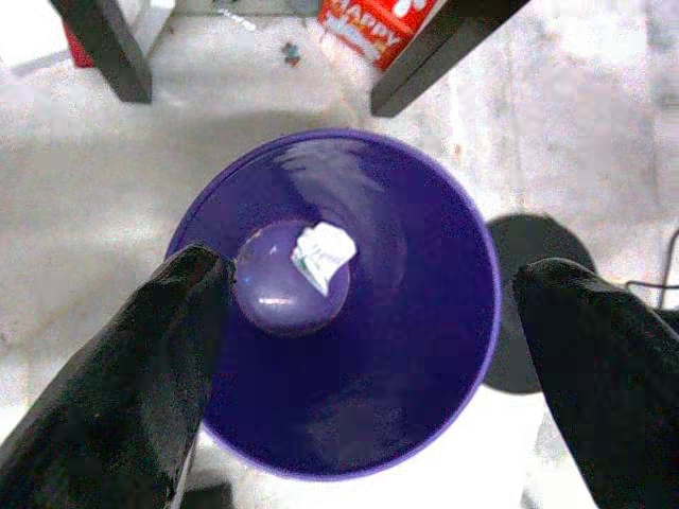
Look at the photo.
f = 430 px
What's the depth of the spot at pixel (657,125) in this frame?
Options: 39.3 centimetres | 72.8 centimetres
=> 72.8 centimetres
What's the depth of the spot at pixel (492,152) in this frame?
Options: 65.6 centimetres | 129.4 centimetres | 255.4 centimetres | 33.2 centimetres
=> 65.6 centimetres
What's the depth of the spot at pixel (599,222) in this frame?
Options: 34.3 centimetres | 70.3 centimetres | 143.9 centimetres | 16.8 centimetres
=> 70.3 centimetres
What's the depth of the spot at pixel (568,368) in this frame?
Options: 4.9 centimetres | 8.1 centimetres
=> 8.1 centimetres
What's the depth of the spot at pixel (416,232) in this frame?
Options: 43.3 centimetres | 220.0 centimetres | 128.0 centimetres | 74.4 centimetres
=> 43.3 centimetres
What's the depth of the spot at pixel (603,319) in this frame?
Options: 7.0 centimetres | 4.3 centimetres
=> 7.0 centimetres
